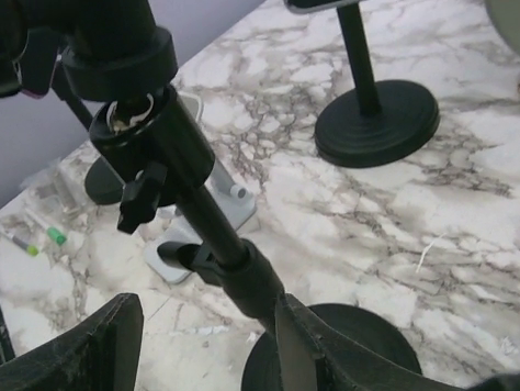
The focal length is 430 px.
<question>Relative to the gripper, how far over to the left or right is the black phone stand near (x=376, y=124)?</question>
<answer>Right 14.5cm</answer>
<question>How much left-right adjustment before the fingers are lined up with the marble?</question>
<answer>Right 16.5cm</answer>
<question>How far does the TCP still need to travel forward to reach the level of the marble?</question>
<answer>About 11.8cm</answer>
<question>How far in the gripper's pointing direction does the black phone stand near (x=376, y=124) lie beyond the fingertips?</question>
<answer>About 25.0cm</answer>
